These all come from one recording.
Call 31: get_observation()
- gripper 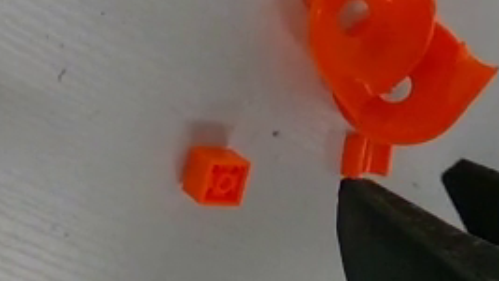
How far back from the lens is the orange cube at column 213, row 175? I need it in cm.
23.8 centimeters.
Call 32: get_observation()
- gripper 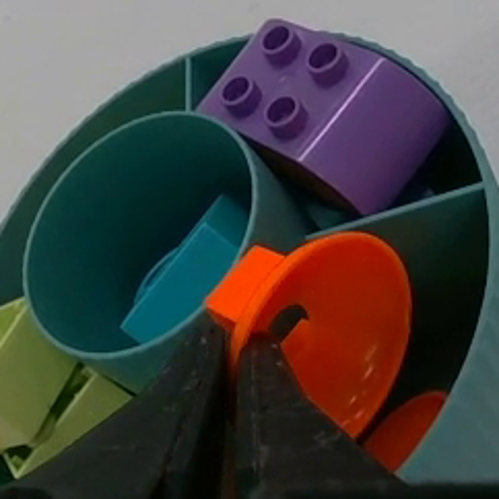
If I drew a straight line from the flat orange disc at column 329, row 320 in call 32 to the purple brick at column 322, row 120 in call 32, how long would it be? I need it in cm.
4.8 centimeters.
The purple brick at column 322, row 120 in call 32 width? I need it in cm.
3.4 centimeters.
